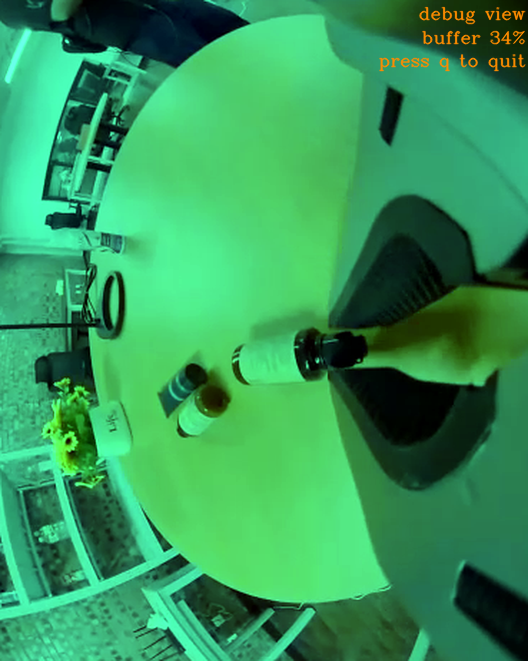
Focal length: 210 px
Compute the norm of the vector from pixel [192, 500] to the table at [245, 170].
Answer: Roughly 0.393 m.
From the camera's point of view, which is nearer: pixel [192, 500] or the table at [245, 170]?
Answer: The table at [245, 170].
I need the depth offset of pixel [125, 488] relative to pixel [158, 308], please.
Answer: Roughly 0.771 m.
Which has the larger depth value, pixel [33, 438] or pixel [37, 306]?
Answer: Pixel [37, 306].
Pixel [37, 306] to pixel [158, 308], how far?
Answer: Roughly 4.181 m.
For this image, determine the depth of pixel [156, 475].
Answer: Roughly 0.307 m.
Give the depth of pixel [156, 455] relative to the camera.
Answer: Roughly 0.299 m.
